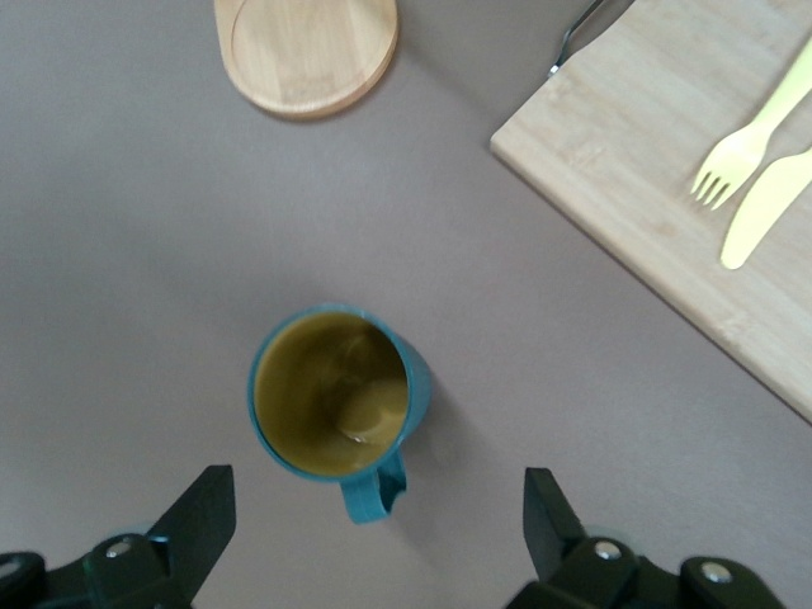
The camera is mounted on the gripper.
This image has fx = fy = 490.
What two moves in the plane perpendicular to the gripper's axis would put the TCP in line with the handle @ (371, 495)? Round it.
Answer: Move 1 cm to the left and 3 cm down.
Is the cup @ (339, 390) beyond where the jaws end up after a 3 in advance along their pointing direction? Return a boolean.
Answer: True
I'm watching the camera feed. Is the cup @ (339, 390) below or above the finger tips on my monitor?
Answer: In the picture, the cup @ (339, 390) is above the finger tips.
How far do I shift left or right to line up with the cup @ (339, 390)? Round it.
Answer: Approximately 4 cm to the left.
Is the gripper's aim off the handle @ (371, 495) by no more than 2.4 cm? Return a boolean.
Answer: False
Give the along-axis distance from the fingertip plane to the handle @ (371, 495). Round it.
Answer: 7 cm in the pointing direction.
